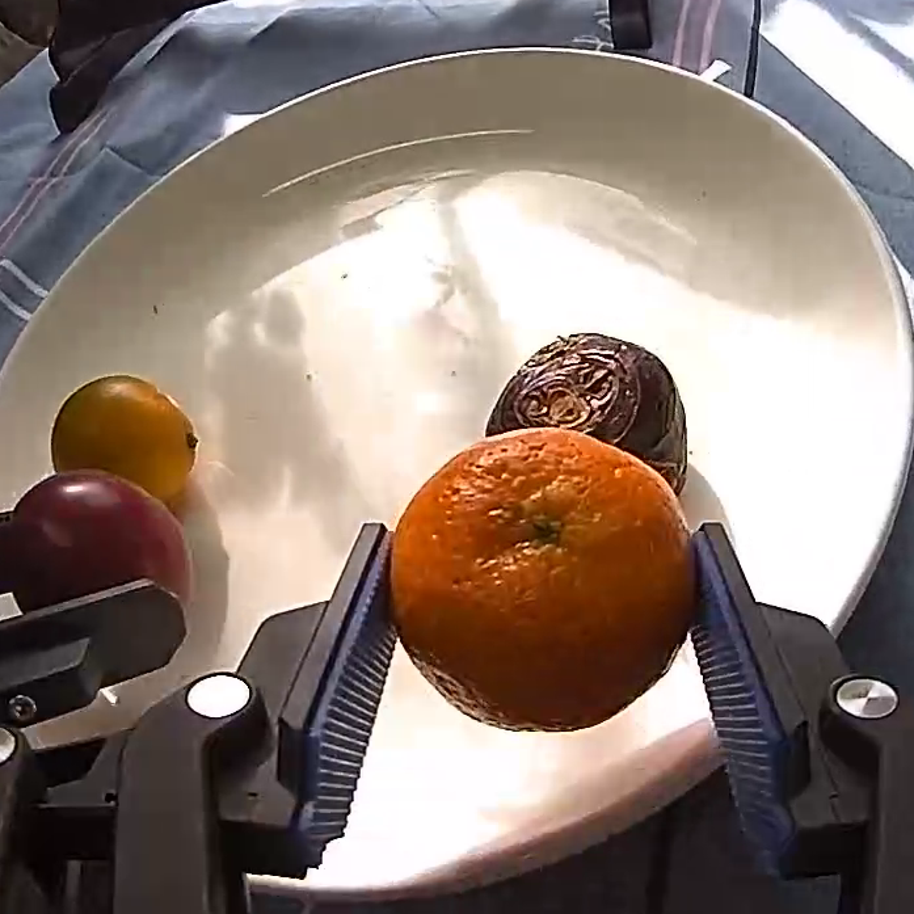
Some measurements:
Operator: If the rule is 'grab the orange seen at (536, 575) unless it is closer to the camera than the dark wrinkled fruit seen at (602, 386)', should the orange seen at (536, 575) be grabbed?
Robot: no
Operator: Plotting raw top-origin pixel (x, y) centers on a standard y-up chart, which point sits nearer the chart's top, the dark wrinkled fruit seen at (602, 386) or the orange seen at (536, 575)?
Robot: the orange
Operator: If this photo were flipped horizontally, which side would the dark wrinkled fruit seen at (602, 386) be on, right or left?
Robot: left
